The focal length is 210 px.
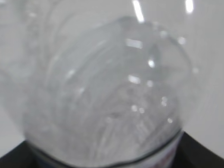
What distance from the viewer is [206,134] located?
11.86 inches

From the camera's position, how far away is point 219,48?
31.0 cm

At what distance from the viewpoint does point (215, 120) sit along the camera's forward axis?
0.299 meters

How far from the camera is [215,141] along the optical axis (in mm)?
297

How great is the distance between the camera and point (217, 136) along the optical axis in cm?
29.6

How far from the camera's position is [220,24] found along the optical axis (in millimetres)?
313

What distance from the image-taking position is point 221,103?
29.9cm

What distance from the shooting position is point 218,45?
31.1cm

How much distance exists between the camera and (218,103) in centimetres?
30.1
